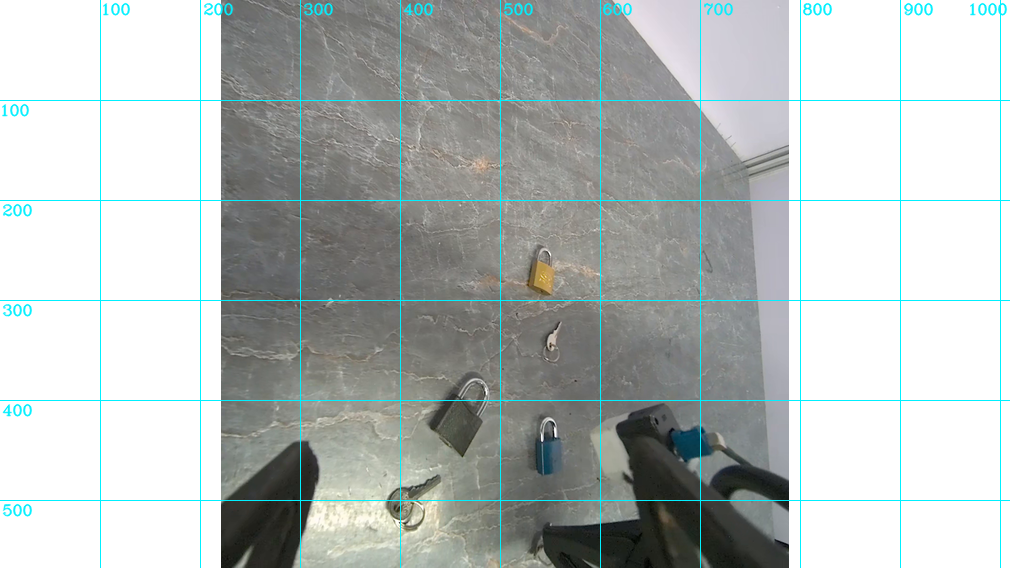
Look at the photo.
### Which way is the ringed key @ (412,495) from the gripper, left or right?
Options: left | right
left

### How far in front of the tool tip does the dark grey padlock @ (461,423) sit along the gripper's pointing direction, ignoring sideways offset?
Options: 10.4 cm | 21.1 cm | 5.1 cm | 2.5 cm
10.4 cm

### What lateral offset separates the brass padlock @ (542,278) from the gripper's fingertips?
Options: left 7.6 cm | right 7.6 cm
right 7.6 cm

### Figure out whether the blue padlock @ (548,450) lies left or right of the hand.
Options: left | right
right

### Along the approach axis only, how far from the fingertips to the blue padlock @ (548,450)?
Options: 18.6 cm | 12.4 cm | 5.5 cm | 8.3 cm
12.4 cm

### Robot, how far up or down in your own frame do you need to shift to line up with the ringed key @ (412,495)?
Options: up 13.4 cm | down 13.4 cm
down 13.4 cm

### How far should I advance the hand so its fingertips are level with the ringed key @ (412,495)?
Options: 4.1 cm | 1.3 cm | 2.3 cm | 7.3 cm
7.3 cm

